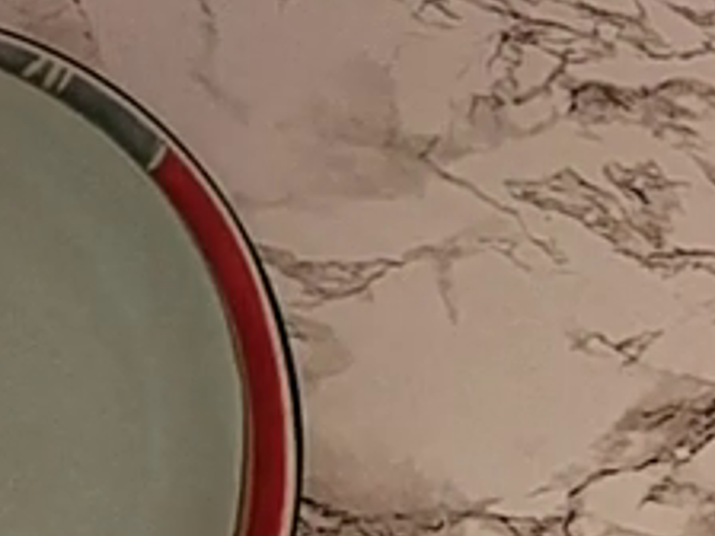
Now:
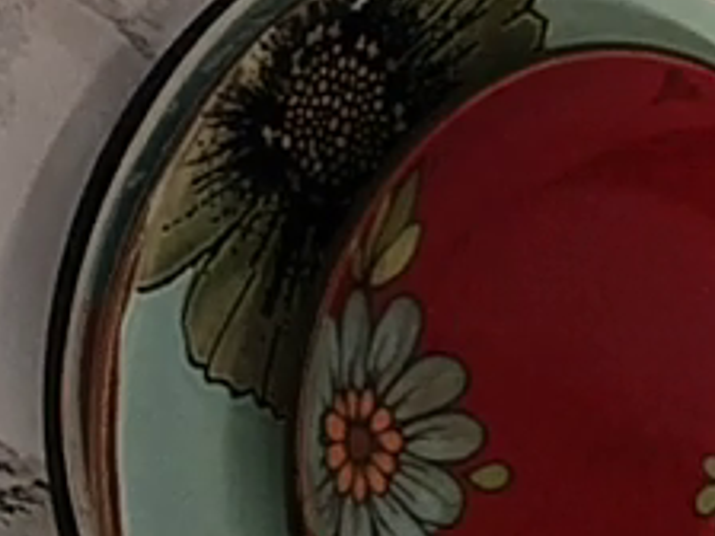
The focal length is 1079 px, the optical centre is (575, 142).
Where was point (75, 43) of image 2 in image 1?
out of view
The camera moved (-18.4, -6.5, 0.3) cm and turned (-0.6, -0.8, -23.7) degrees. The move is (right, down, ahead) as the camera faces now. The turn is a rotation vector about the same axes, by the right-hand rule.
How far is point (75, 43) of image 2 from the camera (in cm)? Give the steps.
In image 1: out of view, so can't triangulate
Depth ≈ 19.8 cm
